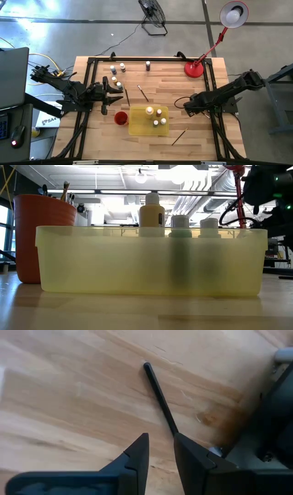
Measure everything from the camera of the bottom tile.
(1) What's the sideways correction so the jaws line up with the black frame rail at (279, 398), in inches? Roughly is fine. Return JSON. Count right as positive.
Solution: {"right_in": 4}
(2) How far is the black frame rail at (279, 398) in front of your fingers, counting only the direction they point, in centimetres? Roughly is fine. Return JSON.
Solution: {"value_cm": 2}
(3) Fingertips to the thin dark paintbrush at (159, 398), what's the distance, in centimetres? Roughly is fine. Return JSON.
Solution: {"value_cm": 3}
